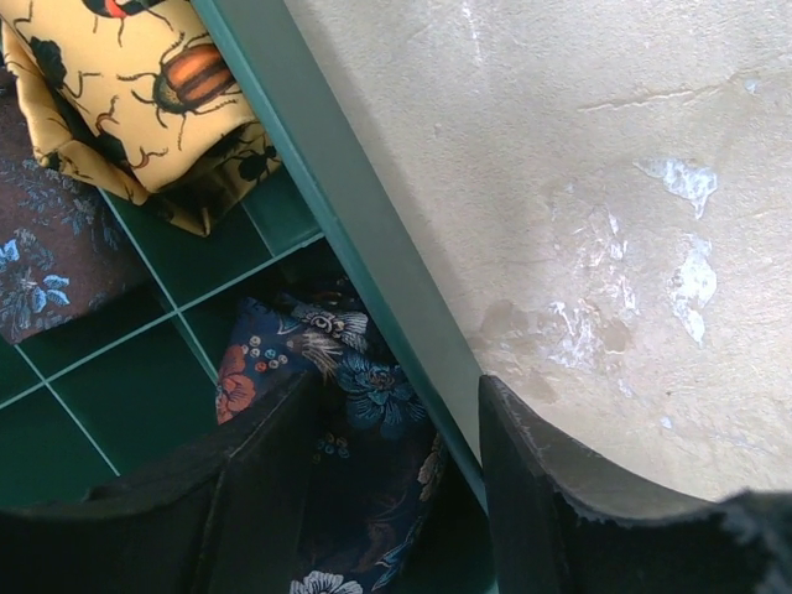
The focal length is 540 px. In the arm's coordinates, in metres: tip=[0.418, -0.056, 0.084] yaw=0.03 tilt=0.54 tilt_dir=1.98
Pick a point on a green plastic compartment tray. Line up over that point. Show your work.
Green plastic compartment tray: pixel (37, 417)
Where the gripper would land: (398, 387)
Gap right in the picture ~ -0.164 m
Gap up in the picture ~ -0.050 m
Picture right, in the arm's axes = (cos(yaw), sin(yaw)) = (cos(0.03), sin(0.03)) = (1.000, 0.030)
Picture up, in the arm's axes = (-sin(yaw), cos(yaw)) = (-0.030, 1.000)
Move = gap right * picture right + gap up * picture up = -0.164 * (1.000, 0.030) + (-0.050) * (-0.030, 1.000) = (-0.163, -0.055) m
New position = tip + move = (0.418, -0.056) + (-0.163, -0.055) = (0.255, -0.111) m
Distance to move = sqrt((-0.163)**2 + (-0.055)**2) = 0.172 m
Lined up already (within 0.02 m)? 0.172 >= 0.02, so no
